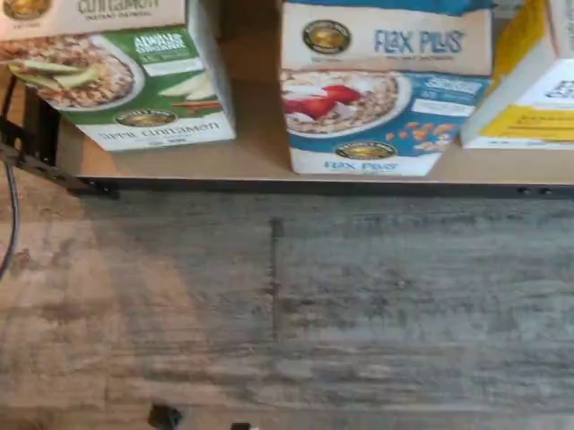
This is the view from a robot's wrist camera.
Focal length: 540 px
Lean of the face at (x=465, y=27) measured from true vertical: 83 deg
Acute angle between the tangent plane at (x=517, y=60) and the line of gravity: 0 deg
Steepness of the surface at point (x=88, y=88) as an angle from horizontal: 87 deg
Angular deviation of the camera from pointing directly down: 8 deg
